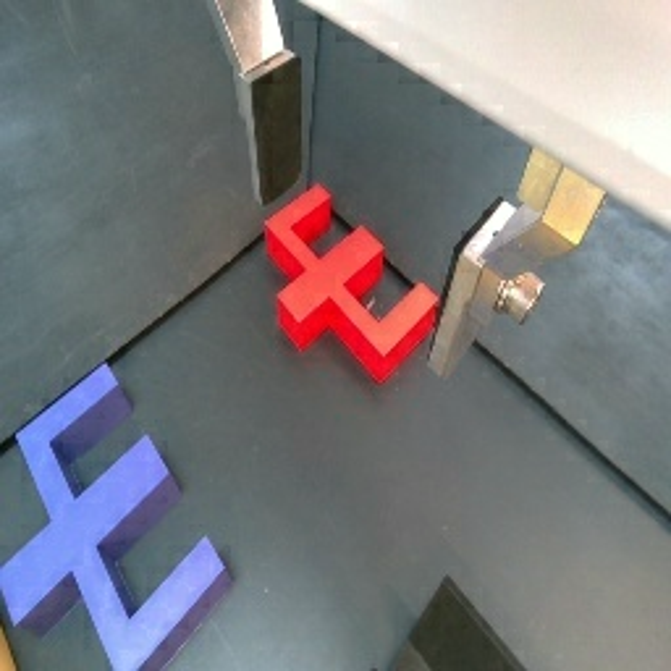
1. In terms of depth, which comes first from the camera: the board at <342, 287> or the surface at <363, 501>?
the surface at <363, 501>
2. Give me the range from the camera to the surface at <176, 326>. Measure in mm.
366 millimeters
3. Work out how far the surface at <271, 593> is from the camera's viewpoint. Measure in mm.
266 millimeters
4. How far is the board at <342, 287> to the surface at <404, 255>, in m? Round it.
0.08 meters
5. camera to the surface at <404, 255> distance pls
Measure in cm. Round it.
39 centimeters
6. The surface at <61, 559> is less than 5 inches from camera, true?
nope
